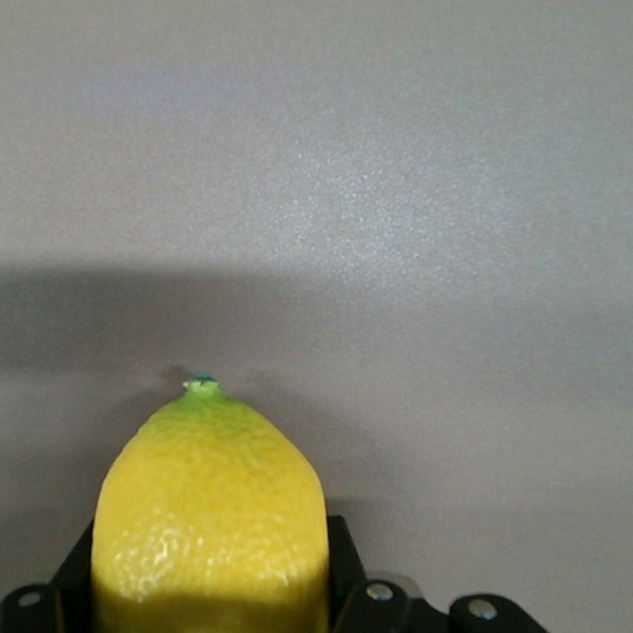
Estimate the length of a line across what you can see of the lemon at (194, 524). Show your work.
True size ≈ 5.2 cm
Endpoints: (94, 524), (325, 524)
Size in pixels = 325 - 94 = 231 px
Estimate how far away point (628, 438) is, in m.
0.159
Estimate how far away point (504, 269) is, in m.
0.152
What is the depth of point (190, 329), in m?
0.152
